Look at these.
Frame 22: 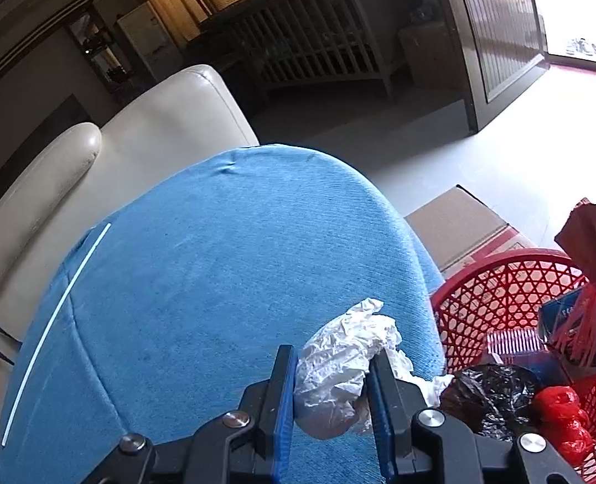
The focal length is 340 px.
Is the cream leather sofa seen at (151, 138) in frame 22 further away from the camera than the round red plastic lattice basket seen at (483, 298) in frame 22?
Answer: Yes
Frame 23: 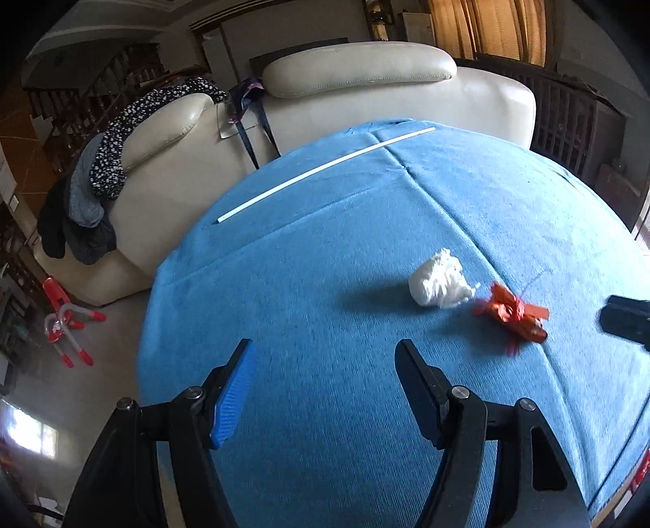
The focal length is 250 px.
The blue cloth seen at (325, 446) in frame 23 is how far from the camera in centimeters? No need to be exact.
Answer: 15 cm
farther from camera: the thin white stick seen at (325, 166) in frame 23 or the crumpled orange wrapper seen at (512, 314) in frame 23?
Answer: The thin white stick
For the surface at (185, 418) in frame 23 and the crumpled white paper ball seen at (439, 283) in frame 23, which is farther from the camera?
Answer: The crumpled white paper ball seen at (439, 283) in frame 23
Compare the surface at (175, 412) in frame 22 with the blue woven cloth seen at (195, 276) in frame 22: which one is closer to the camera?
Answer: The surface at (175, 412) in frame 22
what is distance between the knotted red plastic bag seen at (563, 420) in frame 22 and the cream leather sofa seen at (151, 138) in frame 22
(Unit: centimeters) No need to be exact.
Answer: 92 cm
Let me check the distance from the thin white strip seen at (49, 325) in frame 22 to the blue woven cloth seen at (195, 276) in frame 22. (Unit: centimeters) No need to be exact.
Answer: 44 cm
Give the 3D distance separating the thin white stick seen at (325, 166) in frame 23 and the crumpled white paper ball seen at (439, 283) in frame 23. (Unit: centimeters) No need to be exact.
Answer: 34 cm
